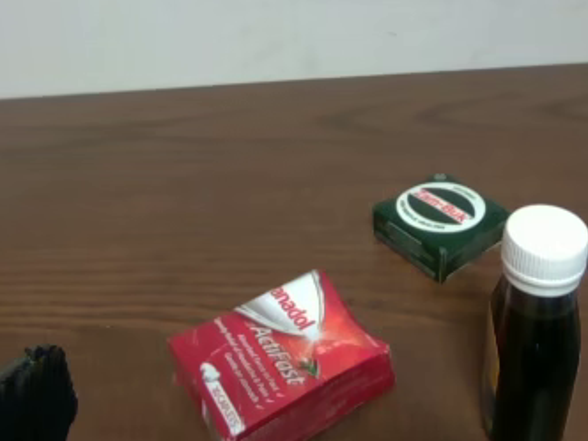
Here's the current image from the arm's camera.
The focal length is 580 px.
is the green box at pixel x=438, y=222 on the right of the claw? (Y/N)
Y

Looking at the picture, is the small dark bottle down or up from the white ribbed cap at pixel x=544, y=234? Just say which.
down

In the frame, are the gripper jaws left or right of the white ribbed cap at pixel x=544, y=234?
left

